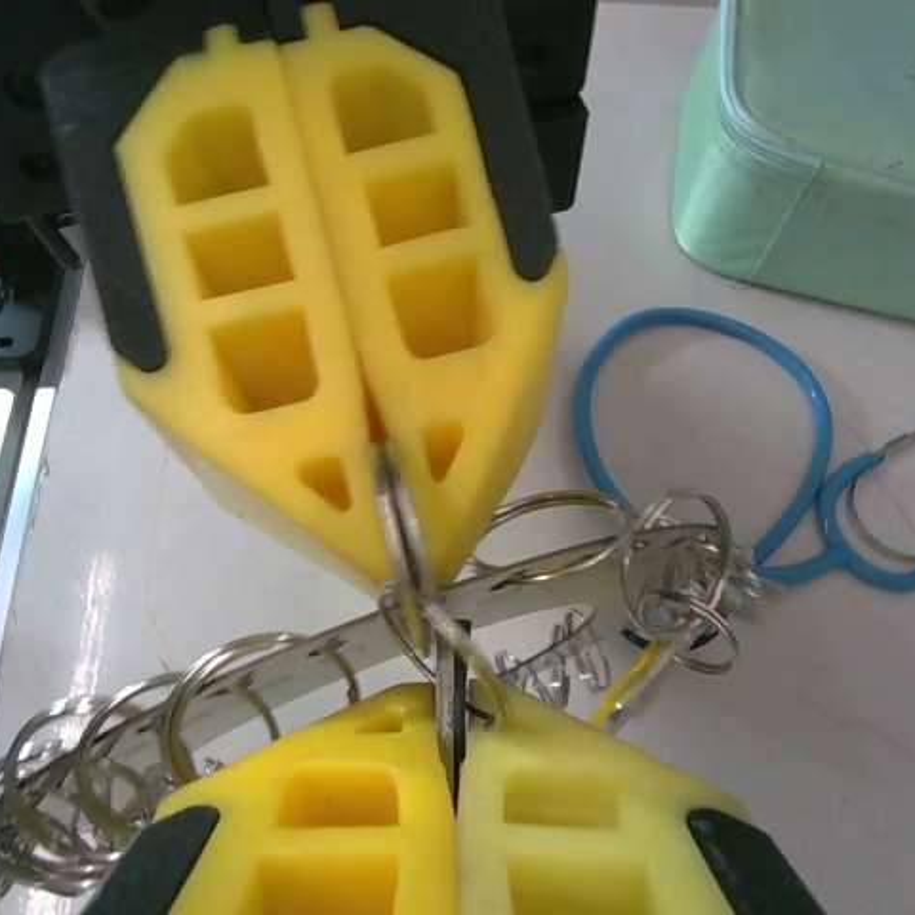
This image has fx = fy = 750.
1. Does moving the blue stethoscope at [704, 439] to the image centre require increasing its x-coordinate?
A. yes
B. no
B.
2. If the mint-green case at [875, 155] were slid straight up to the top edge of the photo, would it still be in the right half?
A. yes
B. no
A.
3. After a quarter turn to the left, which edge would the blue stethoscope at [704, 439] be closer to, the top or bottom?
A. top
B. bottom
A.
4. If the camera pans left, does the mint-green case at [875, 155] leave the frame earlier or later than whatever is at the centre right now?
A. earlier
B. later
A.
